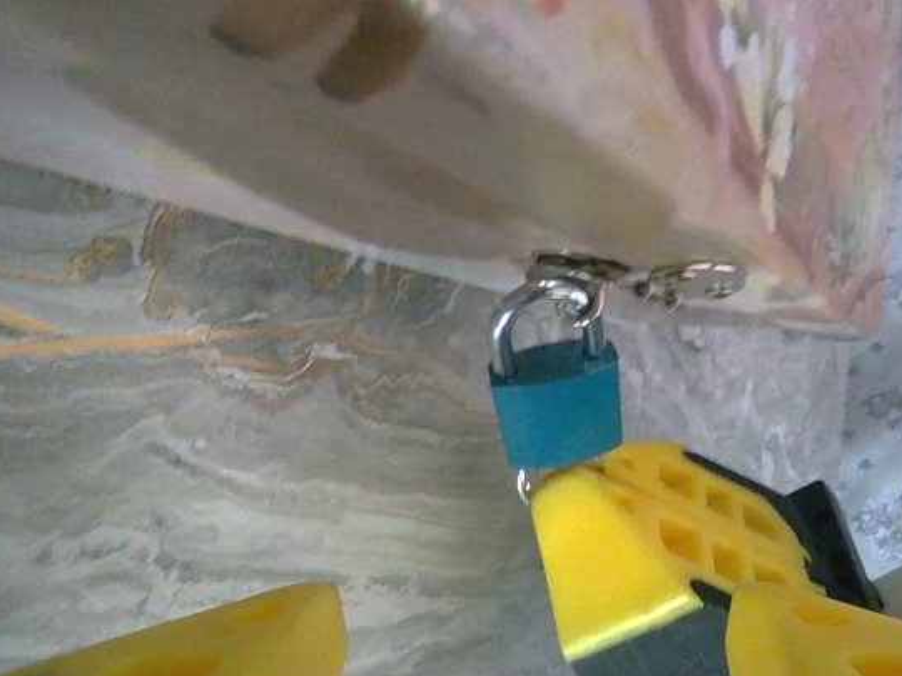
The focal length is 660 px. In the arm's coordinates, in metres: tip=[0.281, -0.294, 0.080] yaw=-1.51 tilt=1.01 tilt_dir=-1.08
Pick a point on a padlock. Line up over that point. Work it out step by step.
Padlock: at (557, 389)
Where the gripper would land: (269, 533)
Gap right in the image ~ 0.026 m
Gap up in the image ~ 0.029 m
Image right, in the arm's axes = (cos(yaw), sin(yaw)) = (cos(-1.51), sin(-1.51)) = (0.061, -0.998)
Image up, in the arm's axes = (-sin(yaw), cos(yaw)) = (0.998, 0.061)
Move = gap right * image right + gap up * image up = 0.026 * (0.061, -0.998) + 0.029 * (0.998, 0.061) = (0.031, -0.024) m
New position = tip + move = (0.281, -0.294) + (0.031, -0.024) = (0.312, -0.318) m
Length of the move = sqrt(0.031**2 + (-0.024)**2) = 0.039 m
Lined up to begin with (within 0.02 m)? 0.039 >= 0.02, so no
